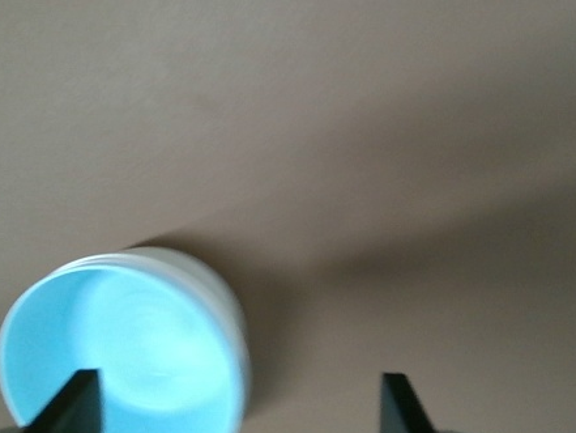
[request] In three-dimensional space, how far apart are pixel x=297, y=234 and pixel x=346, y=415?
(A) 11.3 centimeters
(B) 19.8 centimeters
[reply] A
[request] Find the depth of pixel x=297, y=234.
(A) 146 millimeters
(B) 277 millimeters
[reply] B
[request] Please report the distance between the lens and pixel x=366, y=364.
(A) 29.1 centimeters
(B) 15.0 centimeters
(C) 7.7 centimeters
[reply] A
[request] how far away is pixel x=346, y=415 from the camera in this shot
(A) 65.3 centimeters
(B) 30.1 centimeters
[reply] B
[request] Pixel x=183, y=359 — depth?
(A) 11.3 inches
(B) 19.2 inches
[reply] A
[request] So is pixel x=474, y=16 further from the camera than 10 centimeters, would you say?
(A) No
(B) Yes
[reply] B
